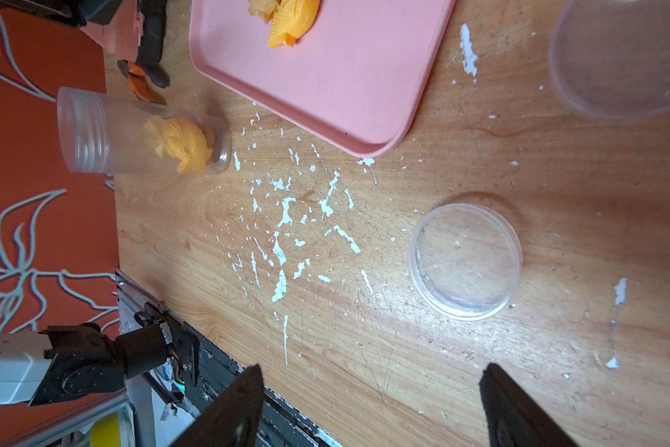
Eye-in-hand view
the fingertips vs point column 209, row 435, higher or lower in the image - higher
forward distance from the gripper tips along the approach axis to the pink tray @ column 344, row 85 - 7 inches
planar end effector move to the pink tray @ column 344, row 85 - 1 inch left, 3 inches up
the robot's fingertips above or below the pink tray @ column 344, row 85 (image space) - below
